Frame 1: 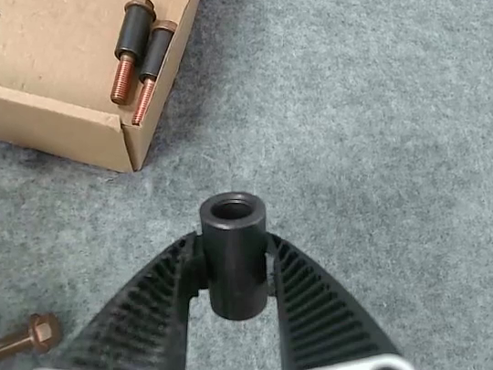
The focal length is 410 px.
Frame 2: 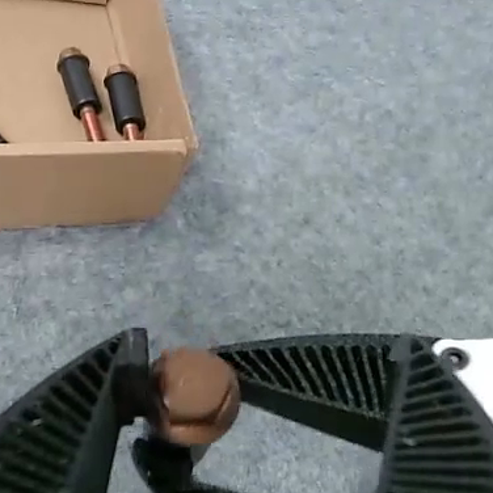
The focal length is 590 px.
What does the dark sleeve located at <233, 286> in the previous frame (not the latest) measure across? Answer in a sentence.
The real width of the dark sleeve located at <233, 286> in the previous frame (not the latest) is roughly 1.8 centimeters.
